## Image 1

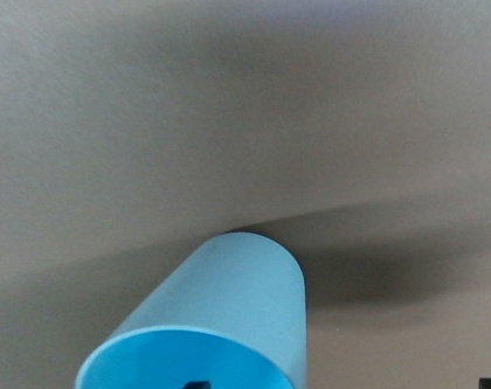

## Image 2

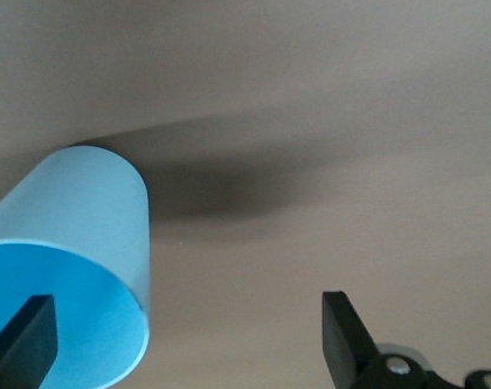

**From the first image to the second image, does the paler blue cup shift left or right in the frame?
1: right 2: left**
2

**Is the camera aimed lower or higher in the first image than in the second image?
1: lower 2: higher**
2

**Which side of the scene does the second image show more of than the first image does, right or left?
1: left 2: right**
2

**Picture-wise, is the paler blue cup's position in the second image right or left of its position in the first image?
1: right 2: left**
2

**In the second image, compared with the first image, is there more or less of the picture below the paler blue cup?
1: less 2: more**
2

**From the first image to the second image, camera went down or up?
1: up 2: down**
2

